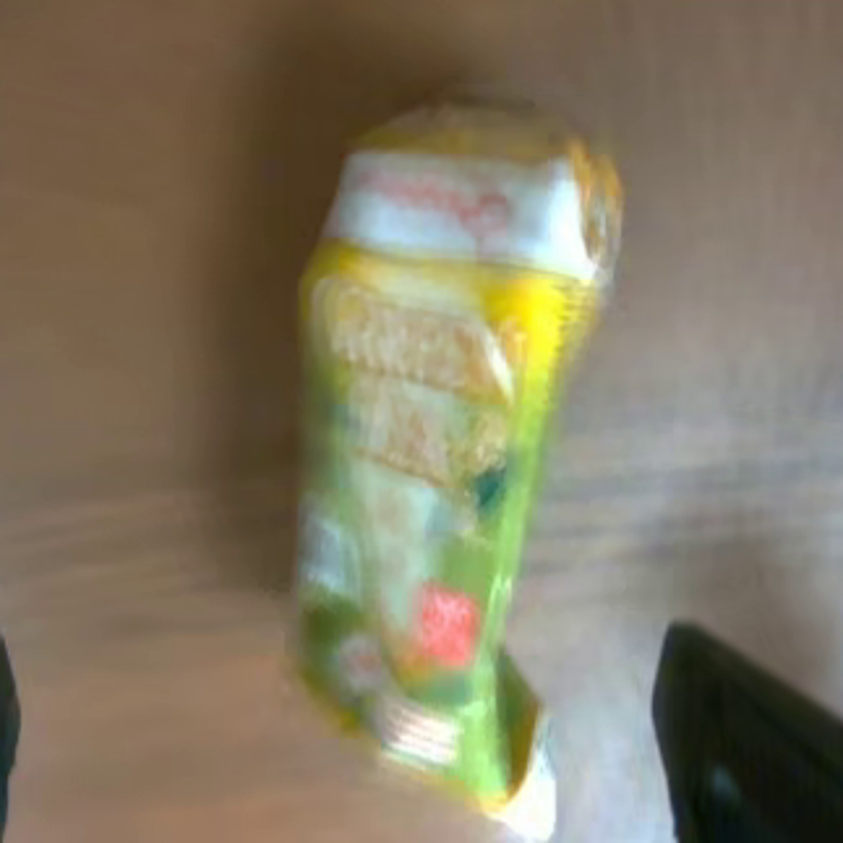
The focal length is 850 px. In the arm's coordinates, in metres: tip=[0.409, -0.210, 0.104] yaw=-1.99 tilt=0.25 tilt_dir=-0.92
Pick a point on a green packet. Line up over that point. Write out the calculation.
Green packet: pixel (458, 272)
Spot straight below the gripper: (283, 409)
Error right in the image ≈ 0.025 m
Error up in the image ≈ 0.039 m
Image right, in the arm's axes = (cos(yaw), sin(yaw)) = (cos(-1.99), sin(-1.99)) = (-0.407, -0.913)
Image up, in the arm's axes = (-sin(yaw), cos(yaw)) = (0.913, -0.407)
Move = error right * image right + error up * image up = 0.025 * (-0.407, -0.913) + 0.039 * (0.913, -0.407) = (0.025, -0.039) m
Target = tip + move = (0.409, -0.210) + (0.025, -0.039) = (0.434, -0.249) m
Distance to move = sqrt(0.025^2 + (-0.039)^2) = 0.046 m
Lined up to begin with (within 0.02 m)? 0.046 >= 0.02, so no
